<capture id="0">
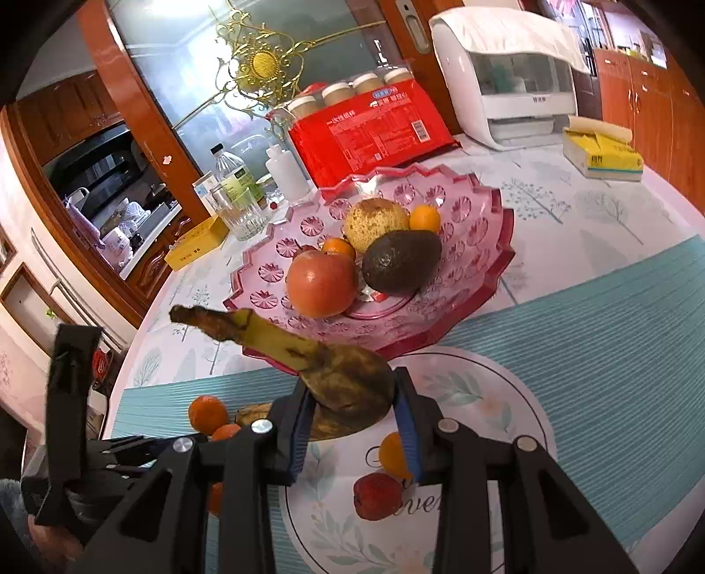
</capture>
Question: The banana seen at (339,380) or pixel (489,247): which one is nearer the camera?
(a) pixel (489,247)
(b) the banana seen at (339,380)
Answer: (b) the banana seen at (339,380)

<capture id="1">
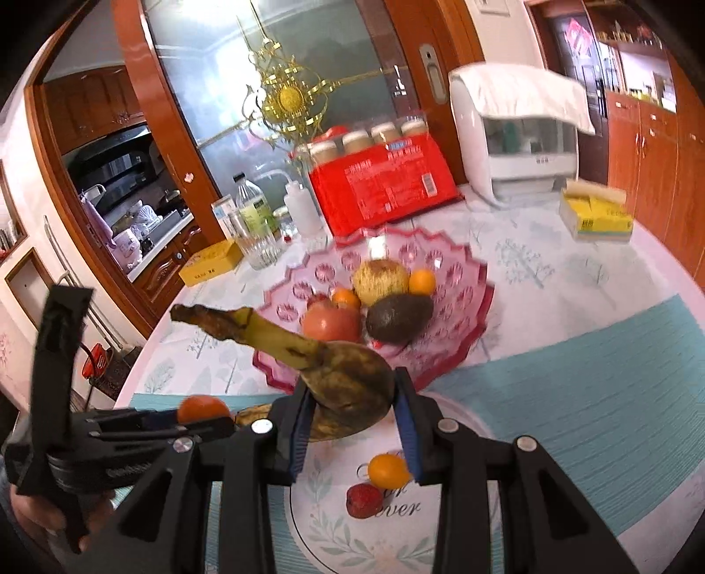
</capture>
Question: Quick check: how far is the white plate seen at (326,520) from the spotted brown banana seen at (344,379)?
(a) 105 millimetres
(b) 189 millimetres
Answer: (b) 189 millimetres

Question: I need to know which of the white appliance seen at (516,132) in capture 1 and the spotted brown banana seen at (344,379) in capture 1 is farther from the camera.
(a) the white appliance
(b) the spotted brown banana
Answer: (a) the white appliance

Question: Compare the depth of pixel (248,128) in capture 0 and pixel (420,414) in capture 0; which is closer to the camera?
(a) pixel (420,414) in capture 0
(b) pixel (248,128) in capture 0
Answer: (a) pixel (420,414) in capture 0

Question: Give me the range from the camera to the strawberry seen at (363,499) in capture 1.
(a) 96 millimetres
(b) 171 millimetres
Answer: (b) 171 millimetres

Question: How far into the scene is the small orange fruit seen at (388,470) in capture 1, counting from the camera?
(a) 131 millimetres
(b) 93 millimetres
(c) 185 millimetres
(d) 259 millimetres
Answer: (c) 185 millimetres

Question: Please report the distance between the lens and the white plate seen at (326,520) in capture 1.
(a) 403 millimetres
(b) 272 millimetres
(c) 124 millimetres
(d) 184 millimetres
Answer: (d) 184 millimetres

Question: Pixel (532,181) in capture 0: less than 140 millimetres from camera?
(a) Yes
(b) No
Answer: (b) No

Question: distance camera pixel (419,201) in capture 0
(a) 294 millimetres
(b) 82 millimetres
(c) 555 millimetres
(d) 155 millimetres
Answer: (a) 294 millimetres

